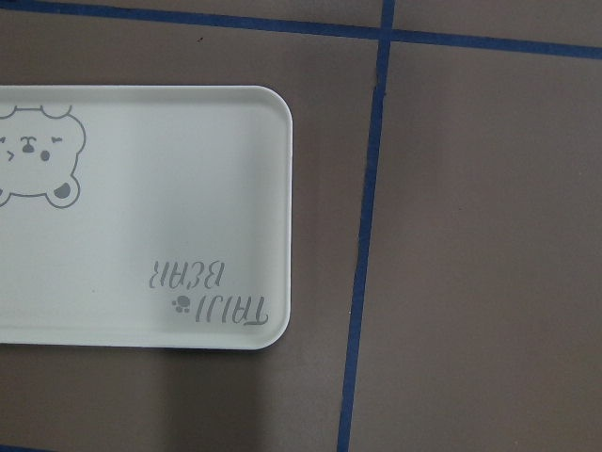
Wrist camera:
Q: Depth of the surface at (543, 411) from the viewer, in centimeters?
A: About 37.4 cm.
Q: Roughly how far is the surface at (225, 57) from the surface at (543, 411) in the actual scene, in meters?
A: About 0.411 m.
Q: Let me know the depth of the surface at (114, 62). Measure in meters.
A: About 0.381 m.
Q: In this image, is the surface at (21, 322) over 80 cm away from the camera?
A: No.
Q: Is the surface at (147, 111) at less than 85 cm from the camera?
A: Yes.
